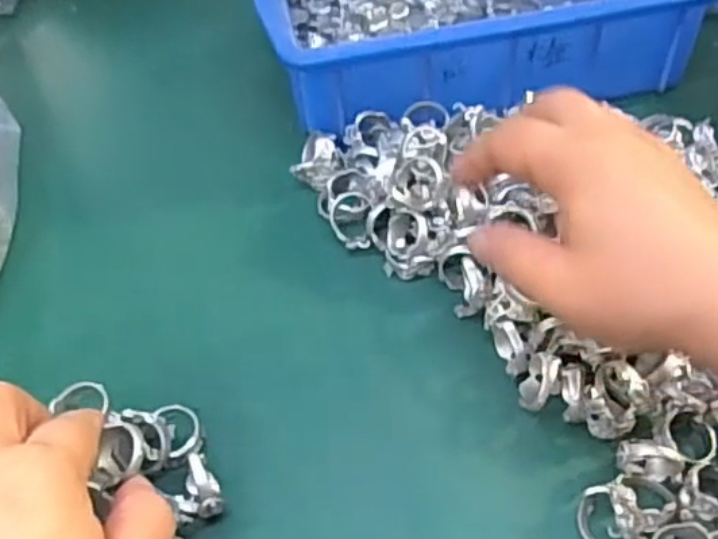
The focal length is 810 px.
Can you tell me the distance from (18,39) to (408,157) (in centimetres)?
29.6

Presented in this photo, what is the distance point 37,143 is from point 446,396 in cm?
28.1

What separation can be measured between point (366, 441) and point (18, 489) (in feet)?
0.462

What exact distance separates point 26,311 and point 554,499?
0.848 feet

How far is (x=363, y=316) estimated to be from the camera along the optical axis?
0.379 m

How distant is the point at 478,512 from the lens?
0.319 meters

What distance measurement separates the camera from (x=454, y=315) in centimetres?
37.5

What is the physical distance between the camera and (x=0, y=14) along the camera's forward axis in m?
0.537

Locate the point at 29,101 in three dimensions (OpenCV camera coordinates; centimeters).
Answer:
(-19.3, -9.8, 49.7)

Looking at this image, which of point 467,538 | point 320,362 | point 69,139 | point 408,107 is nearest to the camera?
point 467,538

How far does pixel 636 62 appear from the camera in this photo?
1.437ft

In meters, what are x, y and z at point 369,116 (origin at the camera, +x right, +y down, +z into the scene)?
(0.006, -0.080, 0.430)

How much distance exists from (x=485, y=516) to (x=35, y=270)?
24.9 cm

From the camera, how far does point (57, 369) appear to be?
1.223 feet

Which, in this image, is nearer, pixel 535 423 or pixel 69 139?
pixel 535 423

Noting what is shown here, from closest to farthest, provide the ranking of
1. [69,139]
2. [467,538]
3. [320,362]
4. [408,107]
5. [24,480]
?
[24,480], [467,538], [320,362], [408,107], [69,139]

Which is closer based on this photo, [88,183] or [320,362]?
[320,362]

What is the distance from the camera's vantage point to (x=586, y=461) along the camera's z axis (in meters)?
0.328

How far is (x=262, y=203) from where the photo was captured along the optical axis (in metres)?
0.429

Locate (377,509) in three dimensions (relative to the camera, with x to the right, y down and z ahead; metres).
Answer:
(0.008, 0.096, 0.322)

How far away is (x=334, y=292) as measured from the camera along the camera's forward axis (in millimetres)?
389

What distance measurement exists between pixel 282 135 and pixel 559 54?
0.158m
